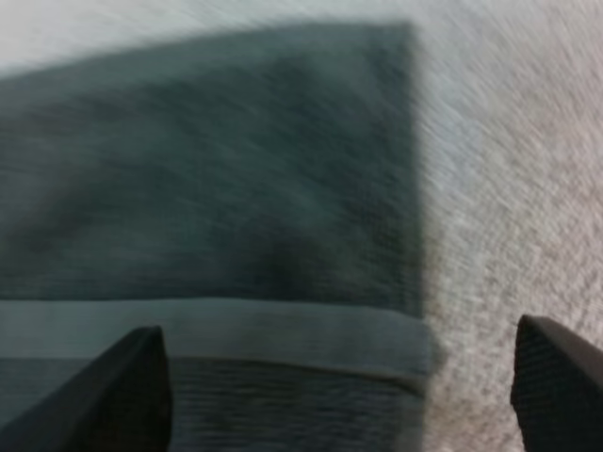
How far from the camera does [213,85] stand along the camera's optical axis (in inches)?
6.74

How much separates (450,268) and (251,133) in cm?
7.0

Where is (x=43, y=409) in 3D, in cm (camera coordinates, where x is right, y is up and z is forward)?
(-3.5, -2.3, 7.7)

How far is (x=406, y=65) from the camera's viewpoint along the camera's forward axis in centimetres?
16.8

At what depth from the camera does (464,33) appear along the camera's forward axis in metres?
0.167

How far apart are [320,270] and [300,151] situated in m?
0.036

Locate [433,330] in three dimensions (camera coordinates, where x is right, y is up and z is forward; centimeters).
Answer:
(3.6, -2.8, 16.4)

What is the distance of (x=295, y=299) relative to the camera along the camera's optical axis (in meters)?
0.168

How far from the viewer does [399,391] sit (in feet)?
0.537

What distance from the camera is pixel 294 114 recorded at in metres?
0.169

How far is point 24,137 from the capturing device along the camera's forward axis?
175 mm

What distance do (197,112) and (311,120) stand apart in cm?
3.4

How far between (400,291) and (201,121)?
7.7 cm

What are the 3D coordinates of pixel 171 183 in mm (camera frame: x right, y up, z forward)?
(-41, 15, 171)

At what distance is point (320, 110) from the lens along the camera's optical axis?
0.169 metres

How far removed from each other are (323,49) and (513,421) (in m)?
0.120

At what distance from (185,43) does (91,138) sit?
0.131 ft

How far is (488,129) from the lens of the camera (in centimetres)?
16.5
